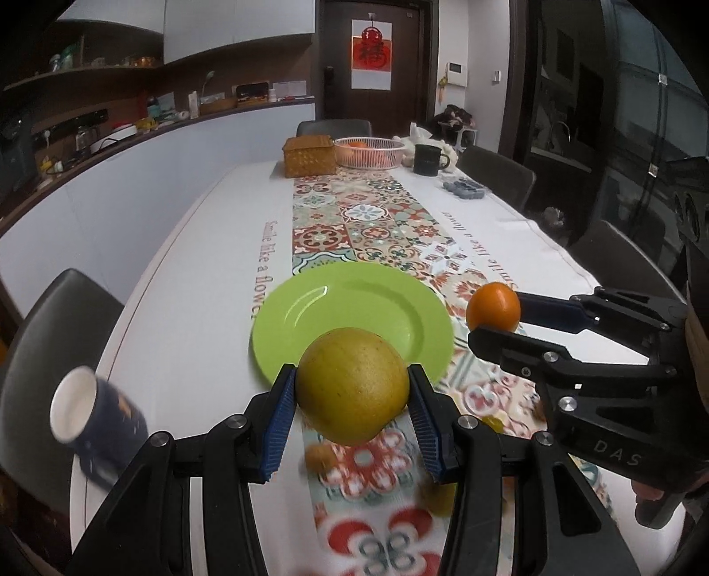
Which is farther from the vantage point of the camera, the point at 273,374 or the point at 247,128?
the point at 247,128

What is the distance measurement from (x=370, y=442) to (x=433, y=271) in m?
0.273

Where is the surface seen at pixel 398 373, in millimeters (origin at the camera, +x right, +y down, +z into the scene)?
(18, 28, 102)

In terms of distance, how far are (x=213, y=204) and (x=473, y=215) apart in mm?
662

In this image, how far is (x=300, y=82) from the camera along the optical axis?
146.8 cm

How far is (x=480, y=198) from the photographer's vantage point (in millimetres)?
662

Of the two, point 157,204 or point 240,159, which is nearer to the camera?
point 157,204

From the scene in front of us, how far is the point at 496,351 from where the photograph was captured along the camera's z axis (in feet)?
0.388

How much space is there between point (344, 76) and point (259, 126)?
0.867 metres

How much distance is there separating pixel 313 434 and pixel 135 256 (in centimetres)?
121.5

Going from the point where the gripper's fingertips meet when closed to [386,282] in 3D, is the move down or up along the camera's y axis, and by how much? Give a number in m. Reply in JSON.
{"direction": "up", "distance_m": 0.059}

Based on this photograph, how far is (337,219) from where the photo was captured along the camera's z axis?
52.6cm

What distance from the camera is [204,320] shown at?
32.2 cm

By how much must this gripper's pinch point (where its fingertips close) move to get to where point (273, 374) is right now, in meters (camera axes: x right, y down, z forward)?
(-0.074, 0.035, 0.115)

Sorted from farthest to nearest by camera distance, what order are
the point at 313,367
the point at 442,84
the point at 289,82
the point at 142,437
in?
1. the point at 442,84
2. the point at 289,82
3. the point at 142,437
4. the point at 313,367

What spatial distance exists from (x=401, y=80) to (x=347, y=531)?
2.587 meters

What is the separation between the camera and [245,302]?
347mm

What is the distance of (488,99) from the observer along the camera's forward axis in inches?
55.50

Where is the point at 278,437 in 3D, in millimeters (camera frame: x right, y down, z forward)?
(-24, 45, 80)

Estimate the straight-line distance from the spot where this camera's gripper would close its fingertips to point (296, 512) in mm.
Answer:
146

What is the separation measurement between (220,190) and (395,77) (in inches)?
77.32

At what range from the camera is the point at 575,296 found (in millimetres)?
122

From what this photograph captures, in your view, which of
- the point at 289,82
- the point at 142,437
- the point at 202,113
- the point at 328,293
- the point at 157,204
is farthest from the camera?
the point at 289,82

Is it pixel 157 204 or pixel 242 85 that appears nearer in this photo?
pixel 157 204

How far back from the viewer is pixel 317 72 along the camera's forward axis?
4.828 ft

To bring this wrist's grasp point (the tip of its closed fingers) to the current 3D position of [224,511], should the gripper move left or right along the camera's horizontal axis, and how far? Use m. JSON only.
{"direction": "left", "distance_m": 0.028}

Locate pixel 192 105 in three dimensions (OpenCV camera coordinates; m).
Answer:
(-1.078, -1.331, 1.258)
